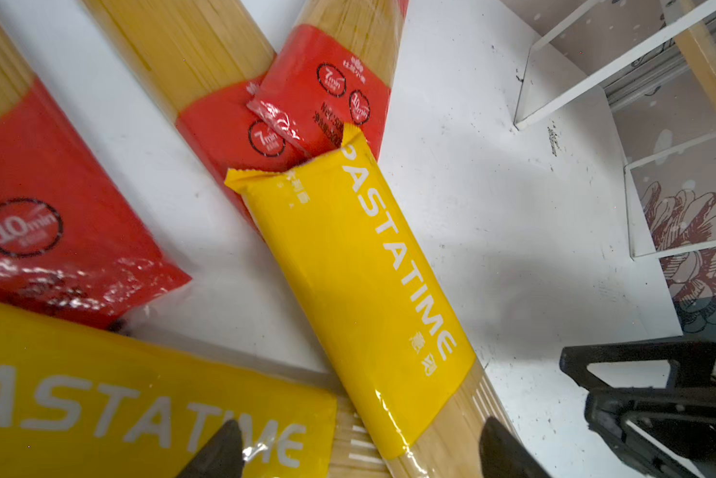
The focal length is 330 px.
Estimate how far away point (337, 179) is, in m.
0.17
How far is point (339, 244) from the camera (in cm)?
16.7
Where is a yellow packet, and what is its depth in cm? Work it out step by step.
Location: (364, 285)
Edge pixels: (299, 166), (438, 411)
Size in the image = √((438 - 299)² + (411 - 166)²) = 282 px
Real size ≈ 13.8 cm
Distance from the camera = focal length × real size / size in the image = 330 × 13.8 / 282 = 16.1 cm
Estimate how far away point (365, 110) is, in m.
0.22
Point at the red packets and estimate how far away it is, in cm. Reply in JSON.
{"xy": [23, 215], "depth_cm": 12.0}
